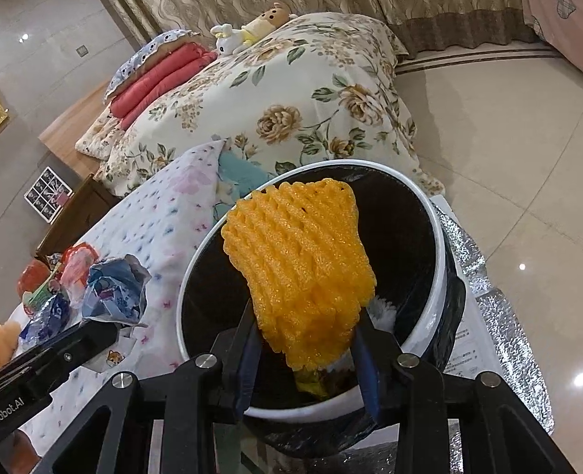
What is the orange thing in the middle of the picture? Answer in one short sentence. It is a bumpy, orange, sponge-like object with a soft chenille texture.
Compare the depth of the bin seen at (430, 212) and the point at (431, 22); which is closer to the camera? bin seen at (430, 212)
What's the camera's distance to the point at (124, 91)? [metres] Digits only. 1.164
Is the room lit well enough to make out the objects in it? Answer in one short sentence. Yes, the room is lit well enough to see the objects clearly.
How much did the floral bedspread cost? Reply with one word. Unknown
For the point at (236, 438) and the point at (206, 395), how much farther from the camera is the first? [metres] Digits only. 0.096
